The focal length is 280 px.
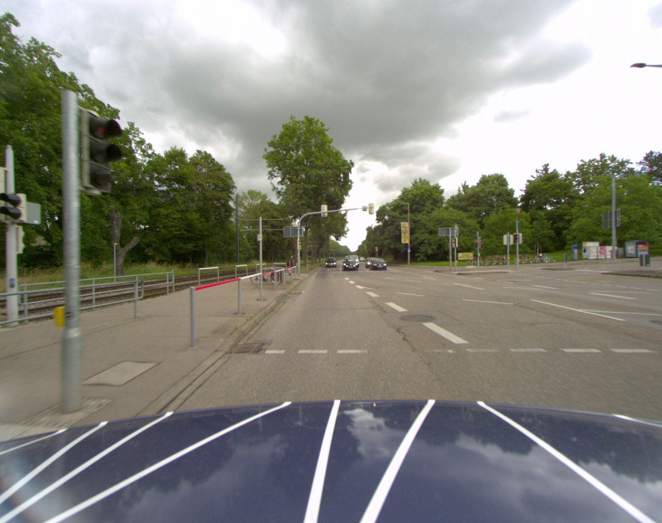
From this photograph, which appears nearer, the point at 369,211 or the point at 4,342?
the point at 4,342

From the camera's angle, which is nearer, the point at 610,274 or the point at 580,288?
the point at 580,288

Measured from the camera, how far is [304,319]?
26.0ft

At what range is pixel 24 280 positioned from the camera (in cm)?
1471

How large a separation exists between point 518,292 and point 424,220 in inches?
1538

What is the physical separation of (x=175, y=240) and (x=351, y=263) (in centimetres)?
1947

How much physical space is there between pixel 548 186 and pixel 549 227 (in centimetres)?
970

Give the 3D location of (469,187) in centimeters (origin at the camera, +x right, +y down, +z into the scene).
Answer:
(2634, -1401, 5230)

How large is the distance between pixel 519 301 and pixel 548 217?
4903cm

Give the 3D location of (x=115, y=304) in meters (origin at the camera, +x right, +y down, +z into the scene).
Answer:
(-8.74, 1.74, 11.54)

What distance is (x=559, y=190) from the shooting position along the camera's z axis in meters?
46.1

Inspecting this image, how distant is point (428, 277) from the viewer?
17982mm

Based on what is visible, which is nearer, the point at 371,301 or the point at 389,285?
the point at 371,301

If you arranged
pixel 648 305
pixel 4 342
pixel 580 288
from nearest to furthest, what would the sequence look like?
pixel 4 342, pixel 648 305, pixel 580 288

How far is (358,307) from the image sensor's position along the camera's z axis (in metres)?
8.77

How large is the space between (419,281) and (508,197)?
4209cm

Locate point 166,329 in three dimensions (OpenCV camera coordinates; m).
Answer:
(-3.71, 1.54, 6.39)

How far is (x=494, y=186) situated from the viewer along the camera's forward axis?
4776 cm

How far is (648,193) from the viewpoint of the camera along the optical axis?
103 feet

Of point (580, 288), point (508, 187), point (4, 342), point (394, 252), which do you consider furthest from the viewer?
point (394, 252)

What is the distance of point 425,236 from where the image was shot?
53.4 meters

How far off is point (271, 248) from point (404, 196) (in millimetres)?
30302

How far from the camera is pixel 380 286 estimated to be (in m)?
13.8
